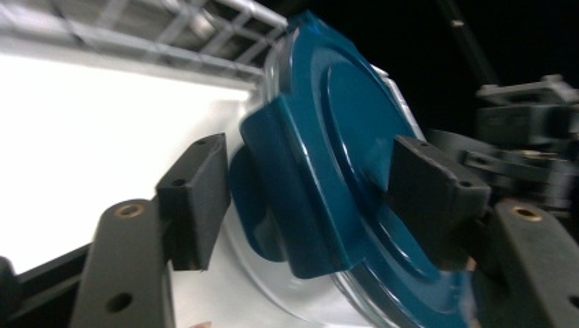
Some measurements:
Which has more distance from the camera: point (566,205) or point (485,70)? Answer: Point (485,70)
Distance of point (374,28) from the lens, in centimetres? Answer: 134.0 cm
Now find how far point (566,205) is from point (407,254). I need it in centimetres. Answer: 16.0 cm
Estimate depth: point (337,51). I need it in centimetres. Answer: 14.6 cm
